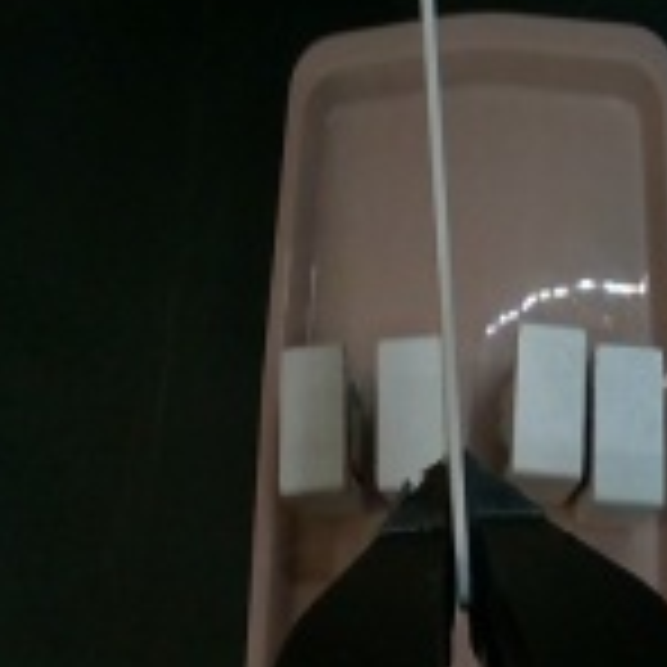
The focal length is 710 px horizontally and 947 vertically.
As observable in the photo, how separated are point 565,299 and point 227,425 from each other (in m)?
0.136

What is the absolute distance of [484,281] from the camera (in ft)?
0.906

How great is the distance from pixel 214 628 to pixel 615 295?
177 mm

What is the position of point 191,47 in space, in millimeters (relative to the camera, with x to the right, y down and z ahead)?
(-62, -94, 333)

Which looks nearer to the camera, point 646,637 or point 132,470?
point 646,637

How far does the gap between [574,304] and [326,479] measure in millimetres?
113

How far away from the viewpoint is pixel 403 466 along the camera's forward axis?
222 mm

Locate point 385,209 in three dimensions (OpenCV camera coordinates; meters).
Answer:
(0.022, -0.038, 0.293)

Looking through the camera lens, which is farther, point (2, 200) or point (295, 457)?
point (2, 200)

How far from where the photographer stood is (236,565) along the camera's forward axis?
0.262 m

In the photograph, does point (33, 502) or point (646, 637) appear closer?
point (646, 637)

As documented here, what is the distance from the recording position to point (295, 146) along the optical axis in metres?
0.292

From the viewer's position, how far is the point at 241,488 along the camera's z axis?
10.66 inches

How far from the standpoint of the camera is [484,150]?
0.292m

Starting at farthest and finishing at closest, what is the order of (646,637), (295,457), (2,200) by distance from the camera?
(2,200) → (295,457) → (646,637)

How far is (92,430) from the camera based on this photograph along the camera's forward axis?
0.288 m

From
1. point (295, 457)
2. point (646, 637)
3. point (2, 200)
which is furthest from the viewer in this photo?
point (2, 200)

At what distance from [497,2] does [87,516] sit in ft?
0.746

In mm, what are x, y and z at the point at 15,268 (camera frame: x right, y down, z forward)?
(-131, -20, 316)

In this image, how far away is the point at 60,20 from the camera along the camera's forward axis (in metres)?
0.349

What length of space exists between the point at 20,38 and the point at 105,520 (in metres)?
0.178

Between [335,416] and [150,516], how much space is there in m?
0.089

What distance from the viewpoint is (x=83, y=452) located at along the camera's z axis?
0.939ft
